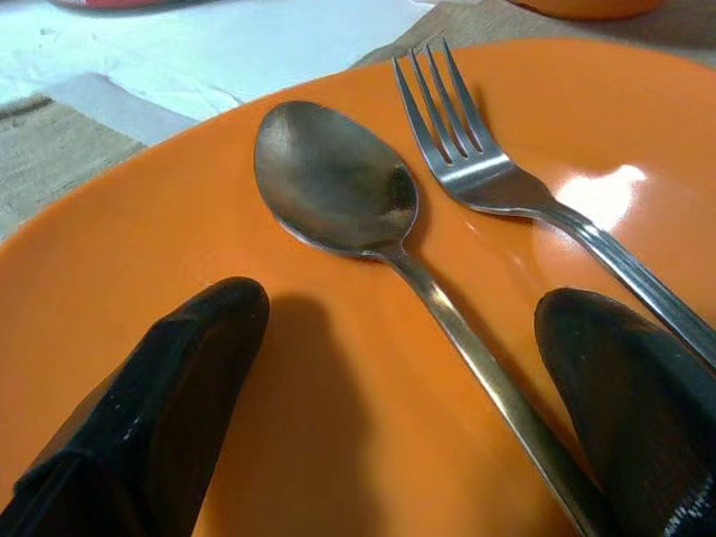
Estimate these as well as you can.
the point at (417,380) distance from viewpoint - 9.7cm.
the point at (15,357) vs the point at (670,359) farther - The point at (15,357).
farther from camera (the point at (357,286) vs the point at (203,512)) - The point at (357,286).
